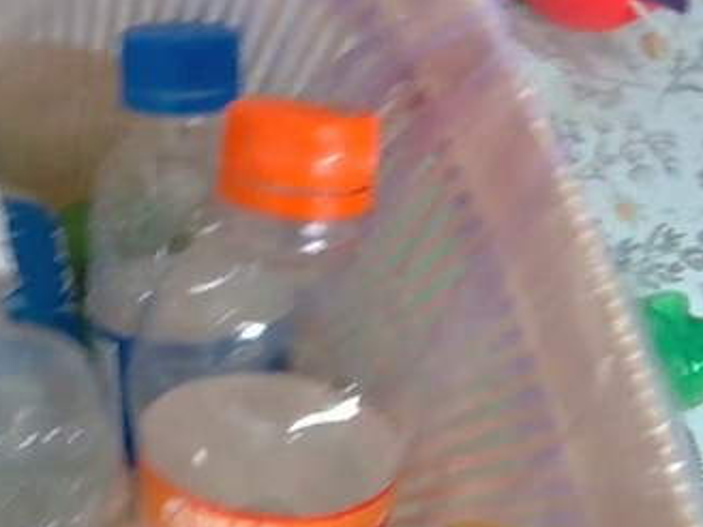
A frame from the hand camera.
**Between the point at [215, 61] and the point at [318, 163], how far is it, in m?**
approx 0.058 metres

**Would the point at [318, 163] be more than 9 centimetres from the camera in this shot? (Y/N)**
Y

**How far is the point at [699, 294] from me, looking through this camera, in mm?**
539 millimetres or so.

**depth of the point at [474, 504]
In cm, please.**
Depth: 17.3 centimetres.

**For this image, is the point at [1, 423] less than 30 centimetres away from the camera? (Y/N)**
Y

